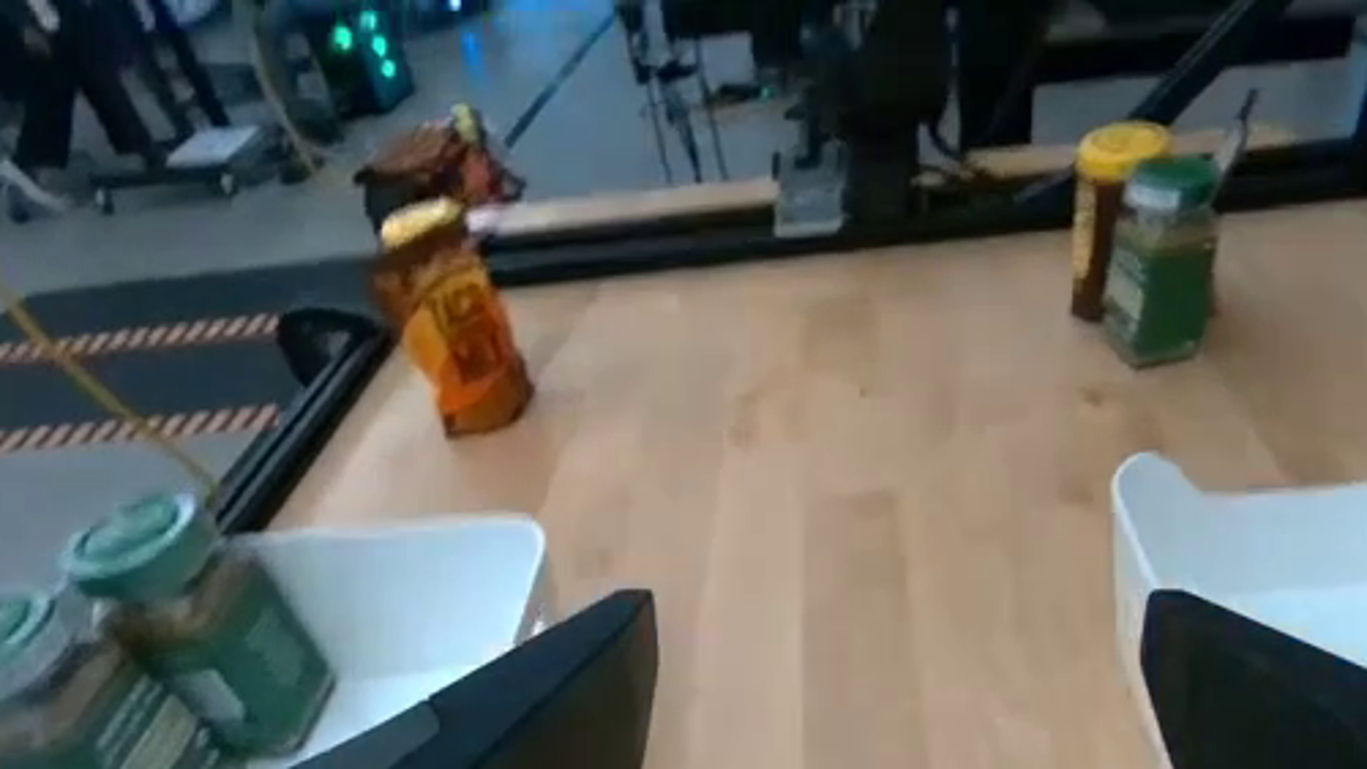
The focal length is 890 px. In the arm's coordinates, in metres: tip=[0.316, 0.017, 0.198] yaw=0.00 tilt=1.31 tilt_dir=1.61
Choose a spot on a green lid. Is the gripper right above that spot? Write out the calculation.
Green lid: pixel (135, 557)
Where the gripper would land: below the picture
Gap right in the picture ~ -0.255 m
Gap up in the picture ~ 0.149 m
Picture right, in the arm's axes = (cos(yaw), sin(yaw)) = (cos(0.00), sin(0.00)) = (1.000, 0.000)
Picture up, in the arm's axes = (-sin(yaw), cos(yaw)) = (0.000, 1.000)
Move = gap right * picture right + gap up * picture up = -0.255 * (1.000, 0.000) + 0.149 * (0.000, 1.000) = (-0.255, 0.149) m
Goal = tip + move = (0.316, 0.017) + (-0.255, 0.149) = (0.061, 0.166) m
Length of the move = sqrt((-0.255)**2 + 0.149**2) = 0.295 m
Lined up (within 0.02 m)? 0.295 >= 0.02, so no
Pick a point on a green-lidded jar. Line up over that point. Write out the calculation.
Green-lidded jar: pixel (195, 612)
Where the gripper would land: below the picture
Gap right in the picture ~ -0.246 m
Gap up in the picture ~ 0.148 m
Picture right, in the arm's axes = (cos(yaw), sin(yaw)) = (cos(0.00), sin(0.00)) = (1.000, 0.000)
Picture up, in the arm's axes = (-sin(yaw), cos(yaw)) = (0.000, 1.000)
Move = gap right * picture right + gap up * picture up = -0.246 * (1.000, 0.000) + 0.148 * (0.000, 1.000) = (-0.246, 0.148) m
Goal = tip + move = (0.316, 0.017) + (-0.246, 0.148) = (0.070, 0.165) m
Length of the move = sqrt((-0.246)**2 + 0.148**2) = 0.287 m
Lined up before moving (within 0.02 m)? 0.287 >= 0.02, so no
